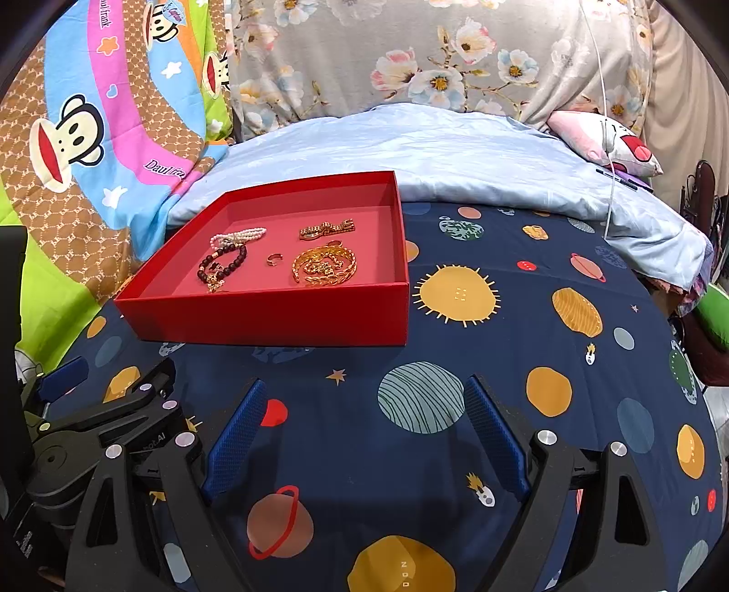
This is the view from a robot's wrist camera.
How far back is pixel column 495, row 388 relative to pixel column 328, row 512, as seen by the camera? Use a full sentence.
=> The depth of pixel column 495, row 388 minus the depth of pixel column 328, row 512 comes out to 4.2 centimeters.
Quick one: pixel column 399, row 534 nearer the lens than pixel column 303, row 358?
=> Yes.
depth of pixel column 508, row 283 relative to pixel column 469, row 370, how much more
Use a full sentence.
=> The depth of pixel column 508, row 283 exceeds that of pixel column 469, row 370 by 6.0 centimeters.
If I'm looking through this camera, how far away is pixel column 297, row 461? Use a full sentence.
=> From the lens, pixel column 297, row 461 is about 12.7 centimeters away.
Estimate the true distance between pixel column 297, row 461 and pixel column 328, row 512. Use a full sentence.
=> The estimated distance from pixel column 328, row 512 to pixel column 297, row 461 is 3.2 centimeters.
